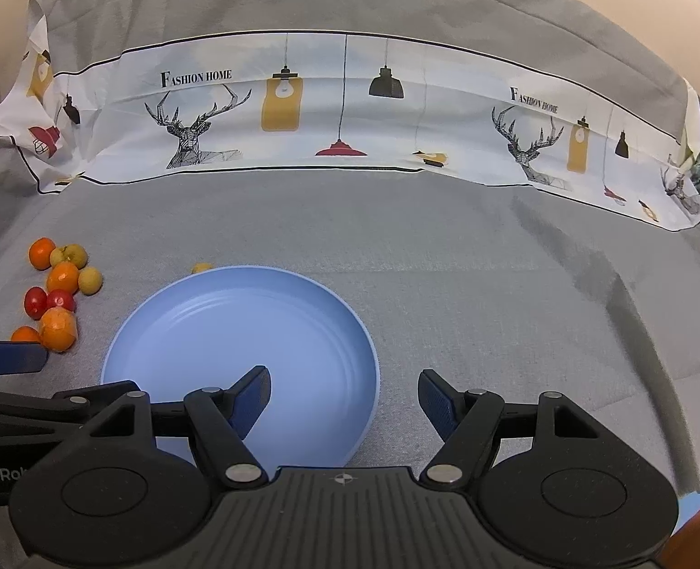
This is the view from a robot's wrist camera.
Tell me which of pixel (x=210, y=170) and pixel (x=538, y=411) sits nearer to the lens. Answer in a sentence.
It looks like pixel (x=538, y=411) is nearer.
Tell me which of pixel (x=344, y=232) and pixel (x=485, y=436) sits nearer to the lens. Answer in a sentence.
It looks like pixel (x=485, y=436) is nearer.
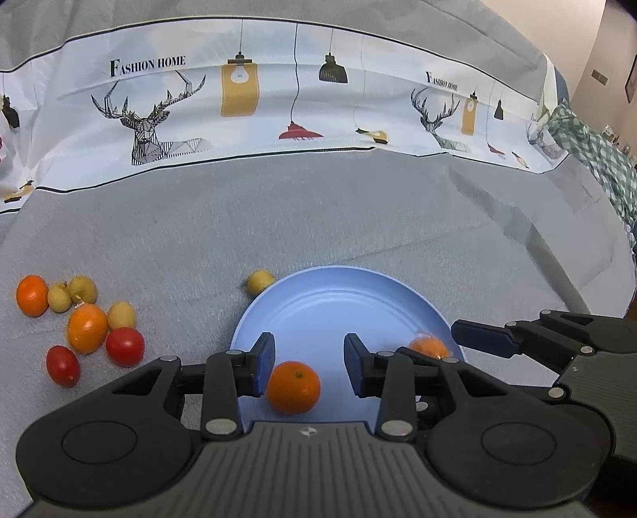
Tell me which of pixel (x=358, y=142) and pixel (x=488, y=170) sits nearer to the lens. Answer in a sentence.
It looks like pixel (x=358, y=142) is nearer.
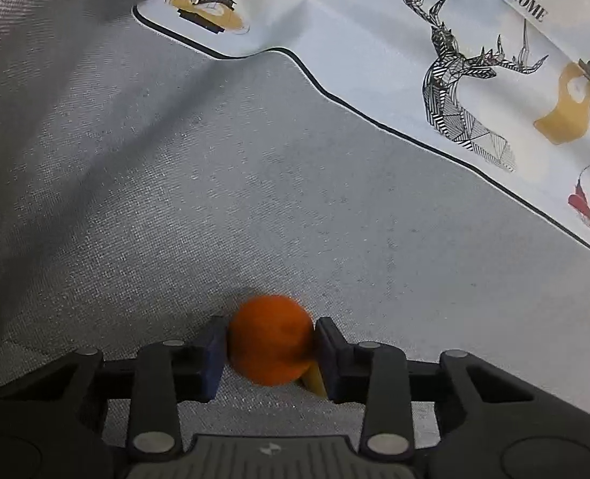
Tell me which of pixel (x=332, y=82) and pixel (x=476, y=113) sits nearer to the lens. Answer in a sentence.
It looks like pixel (x=332, y=82) is nearer.
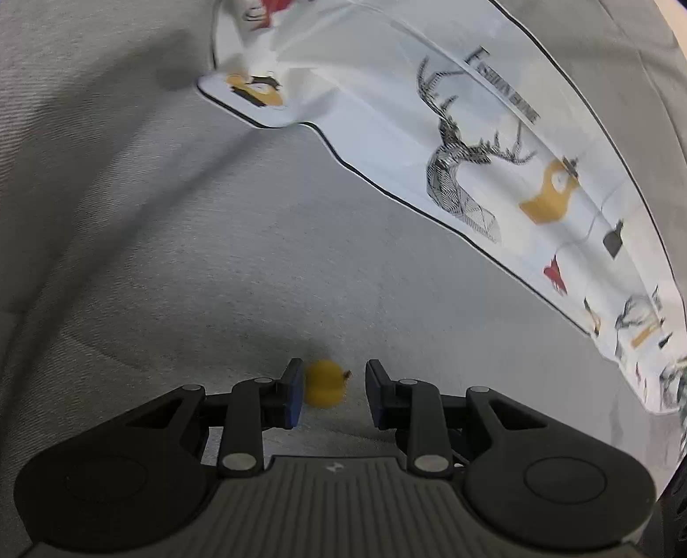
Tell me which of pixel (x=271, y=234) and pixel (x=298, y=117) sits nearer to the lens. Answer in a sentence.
It looks like pixel (x=271, y=234) is nearer.
